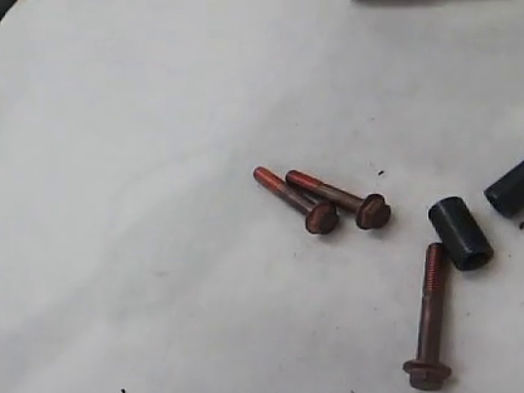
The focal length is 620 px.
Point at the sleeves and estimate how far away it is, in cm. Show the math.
Pixel: (459, 232)
Opposite edges: (441, 199), (478, 268)
Span in the image = √((478 - 441)² + (268 - 199)²) = 78 px
Real span ≈ 3.8 cm
Distance from the camera = focal length · real span / span in the image = 620 · 3.8 / 78 = 30.2 cm
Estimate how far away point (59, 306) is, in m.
0.469
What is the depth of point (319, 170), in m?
0.384
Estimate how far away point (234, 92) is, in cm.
45.5
